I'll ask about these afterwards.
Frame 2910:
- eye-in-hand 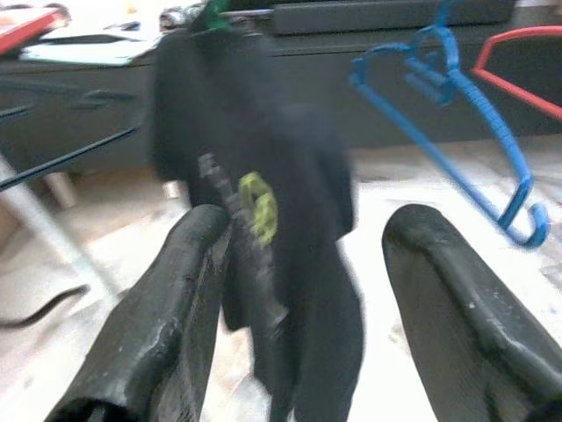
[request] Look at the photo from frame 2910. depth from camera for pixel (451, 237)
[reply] Approximately 7.7 cm
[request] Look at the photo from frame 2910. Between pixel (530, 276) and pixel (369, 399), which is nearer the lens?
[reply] Pixel (369, 399)
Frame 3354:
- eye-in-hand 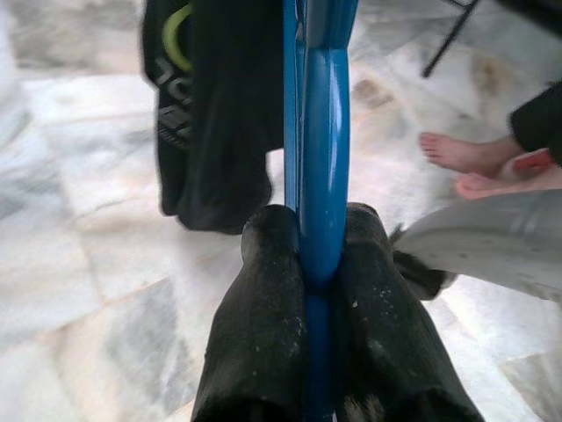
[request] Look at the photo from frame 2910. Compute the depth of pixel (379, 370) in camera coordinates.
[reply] Approximately 82.6 cm
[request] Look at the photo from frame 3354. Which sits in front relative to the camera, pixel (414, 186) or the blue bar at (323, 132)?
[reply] The blue bar at (323, 132)
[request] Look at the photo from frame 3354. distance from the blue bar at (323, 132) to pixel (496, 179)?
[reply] Approximately 104.6 cm
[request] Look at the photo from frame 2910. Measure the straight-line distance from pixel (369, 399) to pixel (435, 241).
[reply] Approximately 82.5 cm
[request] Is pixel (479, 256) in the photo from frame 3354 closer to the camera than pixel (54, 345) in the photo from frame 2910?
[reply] Yep
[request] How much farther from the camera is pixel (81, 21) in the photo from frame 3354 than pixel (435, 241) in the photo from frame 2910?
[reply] 81.5 cm
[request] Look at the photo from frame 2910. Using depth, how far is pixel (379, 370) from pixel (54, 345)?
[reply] Approximately 78.5 cm
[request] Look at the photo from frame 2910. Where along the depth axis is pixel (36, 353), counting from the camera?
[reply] Approximately 83.8 cm
